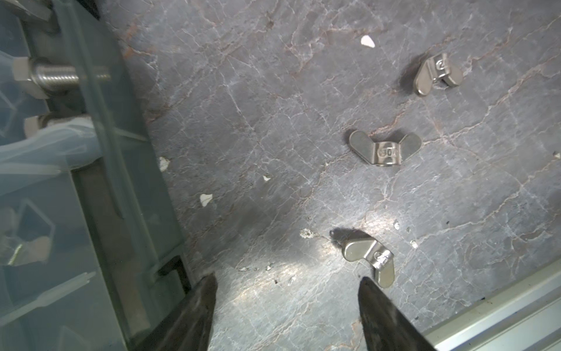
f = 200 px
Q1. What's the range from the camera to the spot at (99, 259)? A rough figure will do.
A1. Around 0.14 meters.

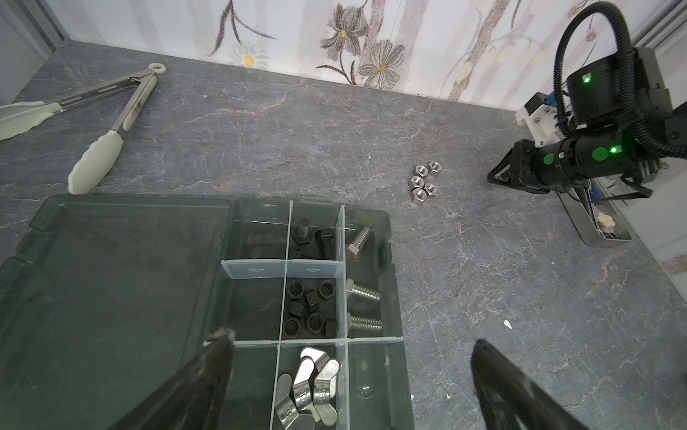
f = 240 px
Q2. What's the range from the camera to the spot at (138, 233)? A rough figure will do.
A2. Around 0.29 meters.

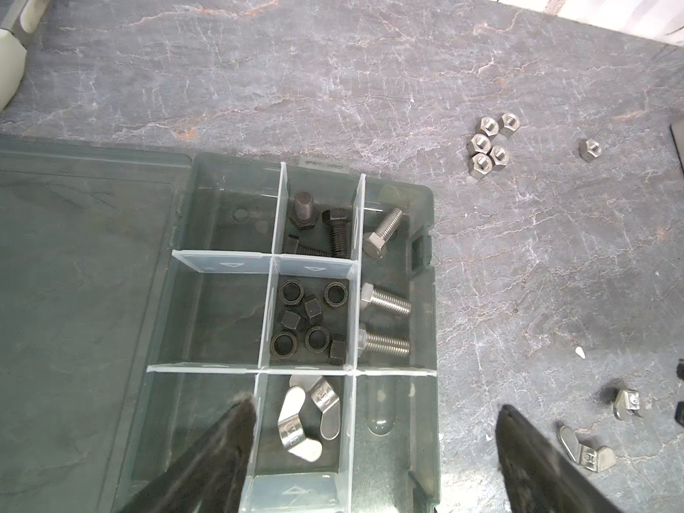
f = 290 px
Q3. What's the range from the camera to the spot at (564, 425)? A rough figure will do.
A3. Around 0.26 meters.

